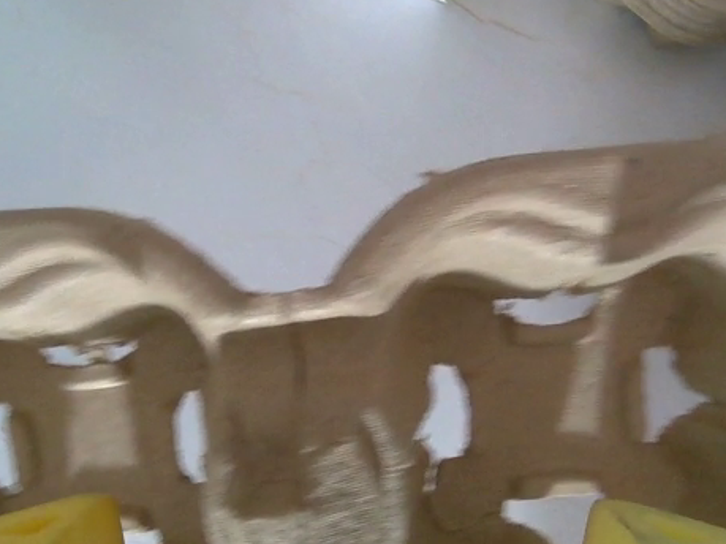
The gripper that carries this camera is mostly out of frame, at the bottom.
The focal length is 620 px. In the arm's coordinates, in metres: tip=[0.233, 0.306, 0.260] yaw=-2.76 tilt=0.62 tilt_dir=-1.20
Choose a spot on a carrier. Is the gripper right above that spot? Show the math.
Carrier: at (318, 400)
Spot straight below the gripper: (354, 517)
Error right in the picture ≈ -0.006 m
Error up in the picture ≈ 0.019 m
Picture right, in the arm's axes = (cos(yaw), sin(yaw)) = (cos(-2.76), sin(-2.76)) = (-0.928, -0.372)
Picture up, in the arm's axes = (-sin(yaw), cos(yaw)) = (0.372, -0.928)
Move = error right × picture right + error up × picture up = -0.006 × (-0.928, -0.372) + 0.019 × (0.372, -0.928) = (0.013, -0.015) m
New position = tip + move = (0.233, 0.306) + (0.013, -0.015) = (0.246, 0.291) m
Distance to move = √(0.013² + (-0.015)²) = 0.01985 m
Lined up (within 0.02 m)? 0.01985 < 0.02, so yes
